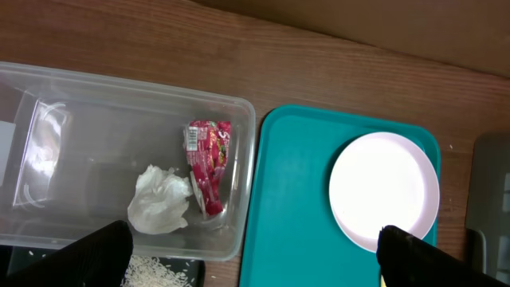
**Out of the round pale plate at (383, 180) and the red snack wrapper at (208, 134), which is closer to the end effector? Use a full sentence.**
Between the round pale plate and the red snack wrapper, the closer to the fingers is the red snack wrapper.

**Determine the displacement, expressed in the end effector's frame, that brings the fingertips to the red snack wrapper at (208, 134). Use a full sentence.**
It's 0.068 m to the left, 0.079 m down and 0.269 m forward.

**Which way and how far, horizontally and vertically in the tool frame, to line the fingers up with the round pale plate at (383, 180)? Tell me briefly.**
Shift 0.211 m to the right and 0.169 m down.

